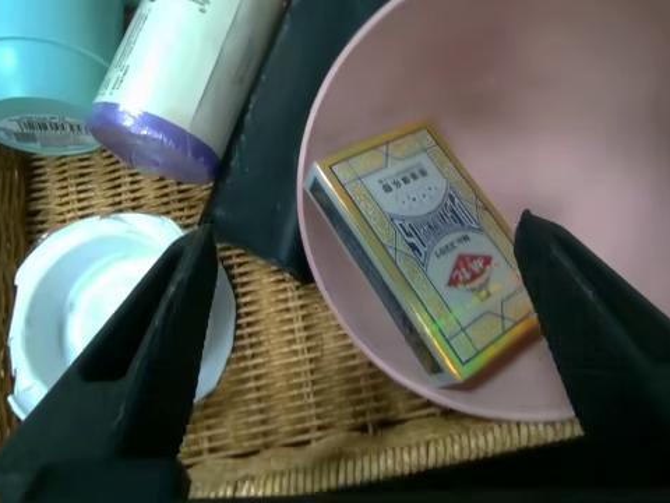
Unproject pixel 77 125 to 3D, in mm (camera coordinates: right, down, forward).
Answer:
(-137, -67, 236)

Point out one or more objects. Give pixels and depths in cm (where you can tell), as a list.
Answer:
- white round lid [101, 315]
- cream-and-gold card box [433, 250]: 17.0 cm

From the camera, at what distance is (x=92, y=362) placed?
84mm

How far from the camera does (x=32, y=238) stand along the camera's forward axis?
0.849 feet

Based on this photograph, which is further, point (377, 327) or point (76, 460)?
point (377, 327)

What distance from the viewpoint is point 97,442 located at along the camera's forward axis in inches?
2.75

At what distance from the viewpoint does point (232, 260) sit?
0.238m

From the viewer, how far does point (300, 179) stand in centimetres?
17.7

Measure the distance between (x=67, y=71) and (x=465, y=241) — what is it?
0.206m

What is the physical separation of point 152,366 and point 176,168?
0.496 ft

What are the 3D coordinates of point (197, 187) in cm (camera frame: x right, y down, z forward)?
(-7.9, -3.6, 25.8)

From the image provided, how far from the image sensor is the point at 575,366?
9.7 centimetres

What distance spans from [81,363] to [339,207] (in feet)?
0.349

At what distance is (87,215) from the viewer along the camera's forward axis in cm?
26.0

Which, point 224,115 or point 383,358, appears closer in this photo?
point 383,358

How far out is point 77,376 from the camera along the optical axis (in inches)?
3.17

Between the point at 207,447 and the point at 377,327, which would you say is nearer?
the point at 377,327

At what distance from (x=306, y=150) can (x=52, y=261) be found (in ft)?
0.452
